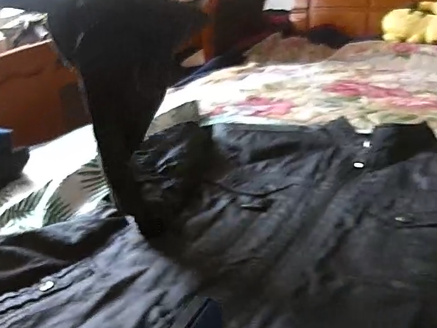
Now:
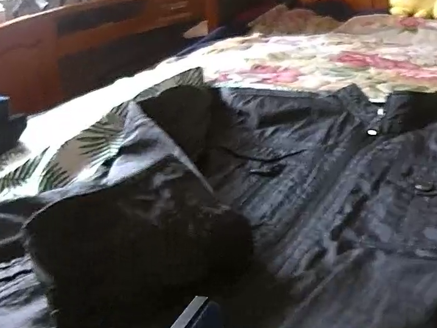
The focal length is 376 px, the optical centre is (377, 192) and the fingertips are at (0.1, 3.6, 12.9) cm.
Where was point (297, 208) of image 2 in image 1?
[284, 241]
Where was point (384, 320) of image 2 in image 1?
out of view
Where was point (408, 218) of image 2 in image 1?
[387, 250]
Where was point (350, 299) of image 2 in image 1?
out of view
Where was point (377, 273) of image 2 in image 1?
[356, 304]
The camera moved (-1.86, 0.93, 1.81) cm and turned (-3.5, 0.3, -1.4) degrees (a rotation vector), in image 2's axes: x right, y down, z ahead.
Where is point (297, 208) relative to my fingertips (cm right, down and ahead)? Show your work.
In image 1: (284, 241)
Lens distortion: too large to triangulate
Estimated depth ≈ 31.8 cm
Right of the camera = (x − centre x) × depth ÷ focal length = (297 − 377) × 31.8 ÷ 376 = -6.8 cm
Down from the camera = (y − centre y) × depth ÷ focal length = (208 − 192) × 31.8 ÷ 376 = 1.4 cm
From the fingertips = (right, down, depth) − fingertips = (-6.8, 1.4, 31.8) − (0.1, 3.6, 12.9) = (-6.9, -2.2, 18.9) cm
Is that point where the fingertips would close? no
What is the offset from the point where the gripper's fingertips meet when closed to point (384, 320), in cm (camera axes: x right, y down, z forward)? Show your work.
In image 1: out of view, so can't triangulate
Estimated depth ≈ 20.2 cm
Right of the camera ≈ 0.4 cm
Down from the camera ≈ 7.2 cm
From the fingertips = (right, down, depth) − fingertips = (0.4, 7.2, 20.2) − (0.1, 3.6, 12.9) = (0.3, 3.6, 7.3) cm
Is that point where the fingertips would close? no
